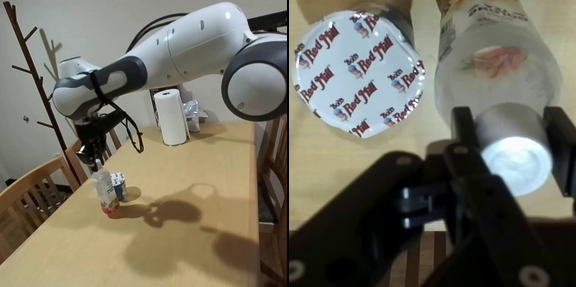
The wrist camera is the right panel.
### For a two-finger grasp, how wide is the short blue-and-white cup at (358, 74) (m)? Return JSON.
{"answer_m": 0.095}

